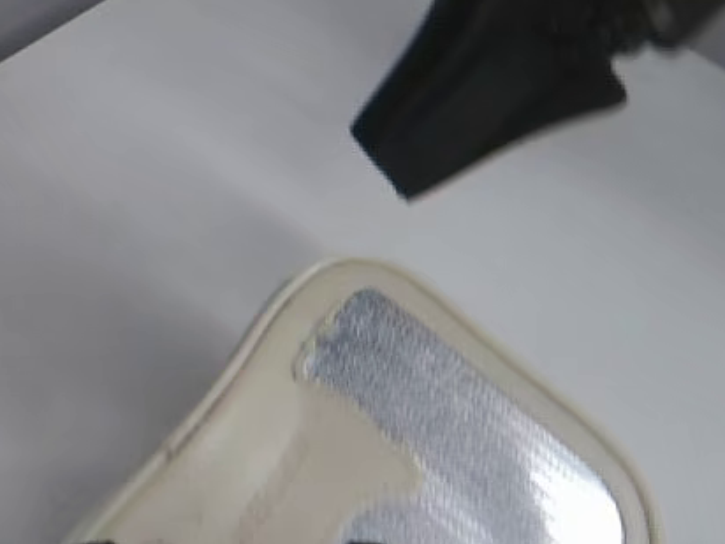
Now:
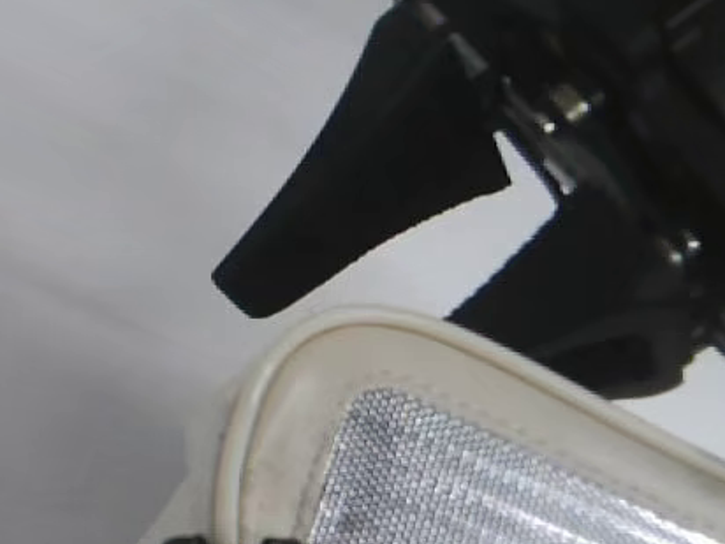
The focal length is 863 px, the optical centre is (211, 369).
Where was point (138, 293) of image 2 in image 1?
[229, 280]
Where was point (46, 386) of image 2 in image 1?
[159, 319]
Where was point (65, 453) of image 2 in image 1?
[162, 359]
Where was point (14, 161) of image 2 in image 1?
[169, 191]
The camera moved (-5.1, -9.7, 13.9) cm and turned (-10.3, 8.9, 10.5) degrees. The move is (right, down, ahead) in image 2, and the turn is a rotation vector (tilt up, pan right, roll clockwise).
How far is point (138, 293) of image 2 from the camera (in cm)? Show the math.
Match in image 1: (229, 280)
Lens distortion: small
Corrected for the turn = (229, 280) rotated by (10.3, -8.9, -10.5) degrees = (61, 128)
Parallax in y = 128 - 293 = -165 px
Pixels from centre = 128 - 369 = -241 px
Depth = (focal length * move down - pixels from centre * move ahead) / parallax = (863 * (-9.7) - (-241) * 13.9) / (-165) = (-8371.1 - (-3349.9)) / (-165) = -5021.2 / (-165) = 30.4 cm
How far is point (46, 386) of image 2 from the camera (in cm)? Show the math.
Match in image 1: (159, 319)
Lens distortion: small
Corrected for the turn = (159, 319) rotated by (10.3, -8.9, -10.5) degrees = (-4, 181)
Parallax in y = 181 - 386 = -205 px
Pixels from centre = 181 - 369 = -188 px
Depth = (focal length * move down - pixels from centre * move ahead) / parallax = (863 * (-9.7) - (-188) * 13.9) / (-205) = (-8371.1 - (-2613.2)) / (-205) = -5757.9 / (-205) = 28.1 cm
